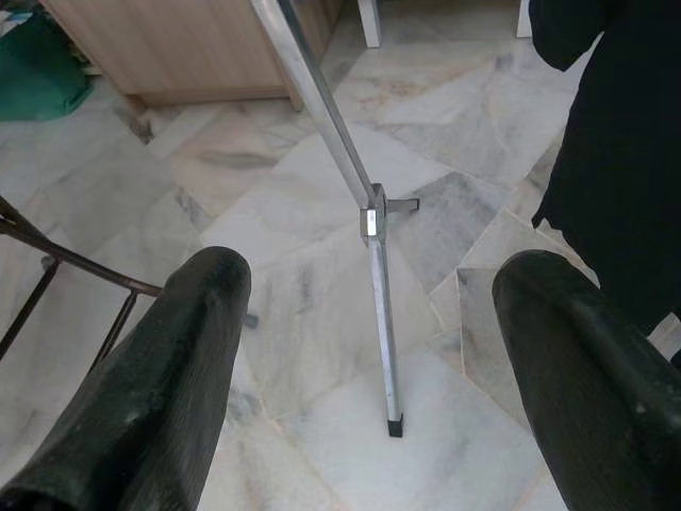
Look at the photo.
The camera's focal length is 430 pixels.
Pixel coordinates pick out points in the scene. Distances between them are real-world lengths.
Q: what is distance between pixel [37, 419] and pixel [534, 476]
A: 94 cm
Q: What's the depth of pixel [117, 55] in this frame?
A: 108 cm
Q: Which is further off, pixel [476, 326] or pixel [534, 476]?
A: pixel [476, 326]
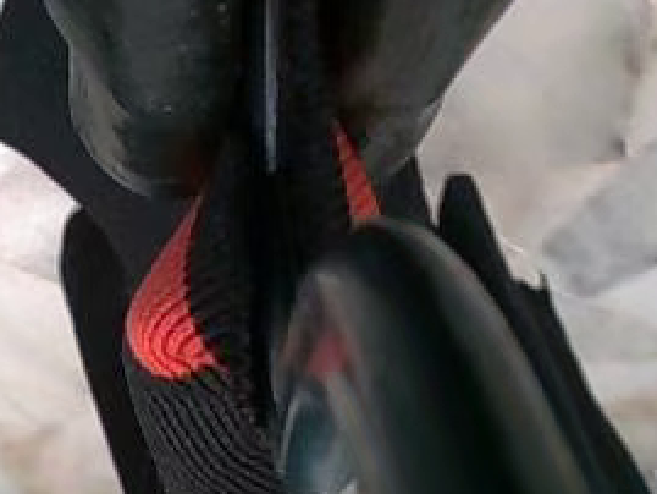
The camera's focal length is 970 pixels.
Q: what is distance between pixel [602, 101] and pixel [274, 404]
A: 108 cm
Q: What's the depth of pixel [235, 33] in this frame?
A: 7 cm
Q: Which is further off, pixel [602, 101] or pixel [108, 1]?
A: pixel [602, 101]
